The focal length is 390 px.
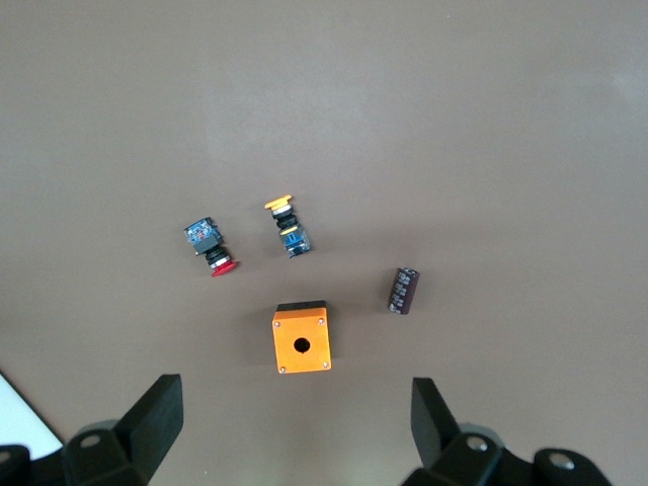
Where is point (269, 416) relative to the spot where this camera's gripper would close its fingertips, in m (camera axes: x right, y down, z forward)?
(-0.078, 0.209, 0.446)

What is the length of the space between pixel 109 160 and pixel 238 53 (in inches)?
8.88

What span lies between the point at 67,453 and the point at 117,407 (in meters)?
0.60

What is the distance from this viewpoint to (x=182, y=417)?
0.508 ft

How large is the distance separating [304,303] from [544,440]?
0.45 m

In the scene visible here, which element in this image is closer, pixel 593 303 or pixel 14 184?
pixel 14 184

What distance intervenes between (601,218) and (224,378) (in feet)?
1.97

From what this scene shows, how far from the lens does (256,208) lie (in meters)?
0.54

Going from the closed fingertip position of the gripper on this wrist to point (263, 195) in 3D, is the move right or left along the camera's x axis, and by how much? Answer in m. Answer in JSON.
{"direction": "left", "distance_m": 0.076}

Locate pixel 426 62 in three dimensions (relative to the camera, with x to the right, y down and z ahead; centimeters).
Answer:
(13.0, -23.7, 50.5)

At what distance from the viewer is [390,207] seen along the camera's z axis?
0.54 m

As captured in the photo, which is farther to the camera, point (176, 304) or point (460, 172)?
point (176, 304)

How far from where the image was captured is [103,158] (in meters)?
0.53

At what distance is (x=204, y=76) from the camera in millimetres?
507

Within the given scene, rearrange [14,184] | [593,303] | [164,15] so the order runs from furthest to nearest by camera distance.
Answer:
[593,303] → [14,184] → [164,15]

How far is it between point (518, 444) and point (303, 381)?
0.36 meters

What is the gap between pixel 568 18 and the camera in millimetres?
496

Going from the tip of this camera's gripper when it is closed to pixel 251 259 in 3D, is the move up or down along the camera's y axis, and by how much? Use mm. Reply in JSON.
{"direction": "up", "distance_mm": 38}

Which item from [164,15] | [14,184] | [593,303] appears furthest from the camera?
[593,303]

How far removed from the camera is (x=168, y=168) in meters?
0.53

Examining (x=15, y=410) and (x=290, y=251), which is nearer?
(x=290, y=251)

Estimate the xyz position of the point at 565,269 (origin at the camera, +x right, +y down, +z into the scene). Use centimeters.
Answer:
(34.7, 3.7, 56.5)

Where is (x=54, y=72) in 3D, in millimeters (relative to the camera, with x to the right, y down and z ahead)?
(-354, -224, 505)

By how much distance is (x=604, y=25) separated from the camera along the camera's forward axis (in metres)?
0.50

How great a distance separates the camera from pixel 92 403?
0.60m

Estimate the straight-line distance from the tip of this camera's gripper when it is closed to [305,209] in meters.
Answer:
0.40

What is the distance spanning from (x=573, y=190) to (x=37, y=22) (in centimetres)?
74.0
